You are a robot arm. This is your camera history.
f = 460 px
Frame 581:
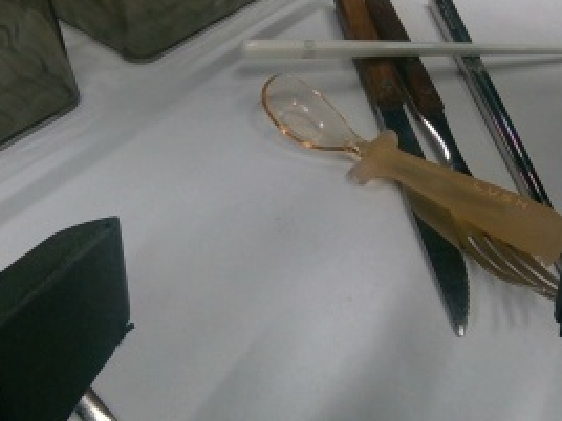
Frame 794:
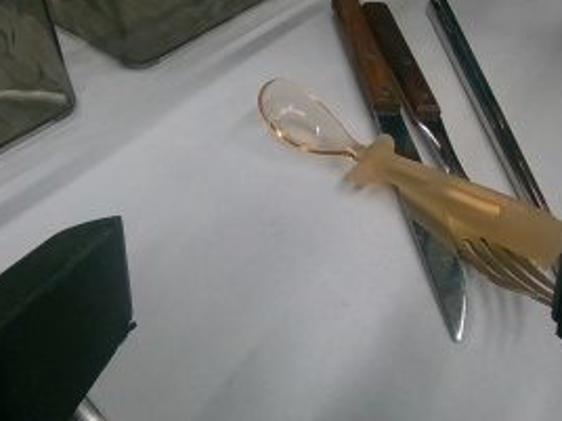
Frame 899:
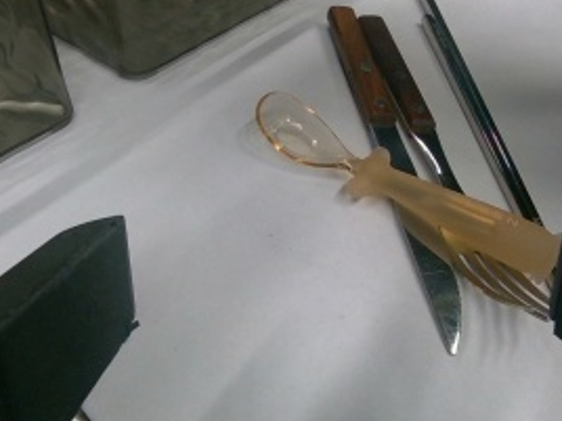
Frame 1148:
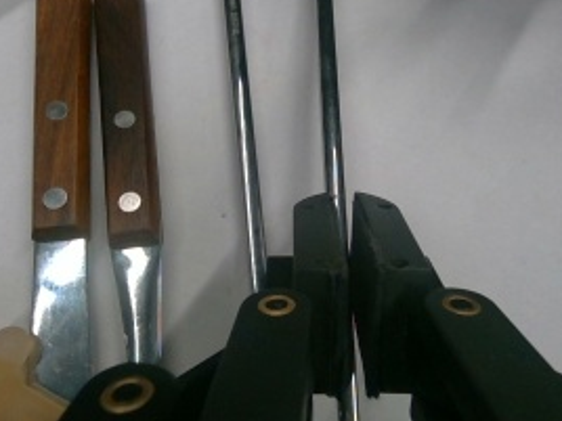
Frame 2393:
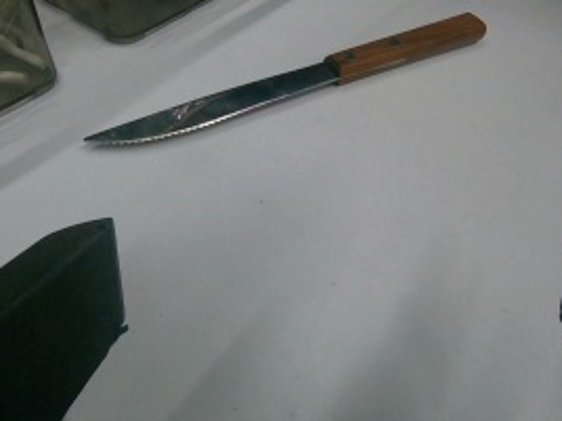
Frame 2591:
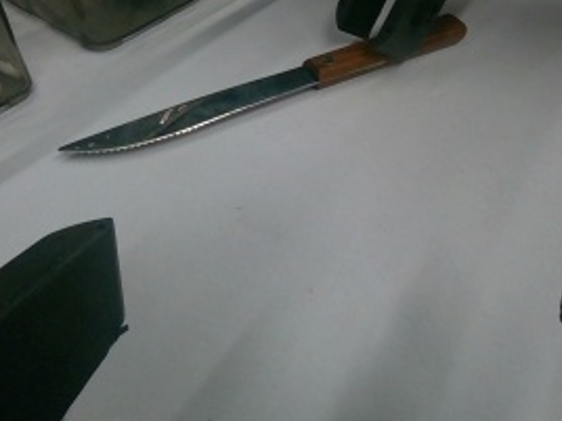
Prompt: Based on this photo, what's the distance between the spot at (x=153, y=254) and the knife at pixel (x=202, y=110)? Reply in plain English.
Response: 69 mm or so.

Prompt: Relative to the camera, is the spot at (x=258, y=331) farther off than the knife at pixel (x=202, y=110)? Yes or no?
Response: No

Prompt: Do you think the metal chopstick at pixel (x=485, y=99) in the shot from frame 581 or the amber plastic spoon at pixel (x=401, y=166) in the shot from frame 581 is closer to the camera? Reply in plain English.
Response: Closer: the amber plastic spoon

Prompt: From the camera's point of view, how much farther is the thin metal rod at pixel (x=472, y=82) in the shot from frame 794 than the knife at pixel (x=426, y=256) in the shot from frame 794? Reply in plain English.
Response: The thin metal rod at pixel (x=472, y=82) in the shot from frame 794 is 71 mm farther back.

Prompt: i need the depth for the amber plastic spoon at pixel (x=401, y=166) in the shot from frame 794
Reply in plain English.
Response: Depth: 179 mm.

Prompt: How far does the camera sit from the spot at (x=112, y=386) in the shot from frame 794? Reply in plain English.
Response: That's 130 mm.

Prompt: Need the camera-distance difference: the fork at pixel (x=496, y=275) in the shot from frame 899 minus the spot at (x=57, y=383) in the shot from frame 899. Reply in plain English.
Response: Close to 93 mm.

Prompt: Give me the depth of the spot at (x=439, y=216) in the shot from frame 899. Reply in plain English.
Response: It's roughly 171 mm from the lens.

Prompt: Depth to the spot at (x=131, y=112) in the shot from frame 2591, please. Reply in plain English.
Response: I'd estimate 189 mm.

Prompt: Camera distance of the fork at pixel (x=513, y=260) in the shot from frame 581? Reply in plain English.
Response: Its depth is about 158 mm.

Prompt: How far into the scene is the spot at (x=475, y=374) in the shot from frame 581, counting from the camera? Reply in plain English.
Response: Looks like 140 mm.

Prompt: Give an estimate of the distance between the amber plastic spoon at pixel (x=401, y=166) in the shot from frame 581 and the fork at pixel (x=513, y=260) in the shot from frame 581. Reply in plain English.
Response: ~53 mm

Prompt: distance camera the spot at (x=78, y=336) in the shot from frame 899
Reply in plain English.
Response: The spot at (x=78, y=336) in the shot from frame 899 sits about 72 mm away.

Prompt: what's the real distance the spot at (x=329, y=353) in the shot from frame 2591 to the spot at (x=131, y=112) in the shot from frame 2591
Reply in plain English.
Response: The distance is about 125 mm.

